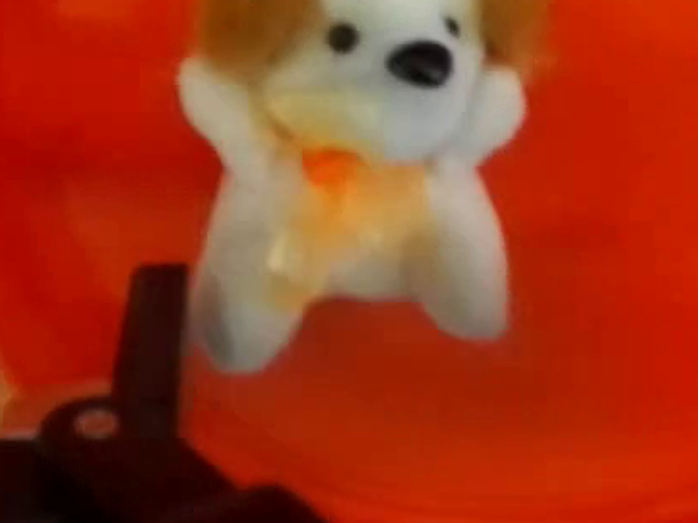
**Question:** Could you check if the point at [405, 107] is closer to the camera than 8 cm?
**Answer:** no

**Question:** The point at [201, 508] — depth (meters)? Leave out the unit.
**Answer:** 0.099

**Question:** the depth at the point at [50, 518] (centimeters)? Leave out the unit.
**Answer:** 11.3

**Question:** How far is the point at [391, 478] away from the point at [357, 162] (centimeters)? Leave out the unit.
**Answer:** 7.2

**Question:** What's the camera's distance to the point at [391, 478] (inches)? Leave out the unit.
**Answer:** 8.7

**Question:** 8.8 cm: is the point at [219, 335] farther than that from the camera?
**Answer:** yes

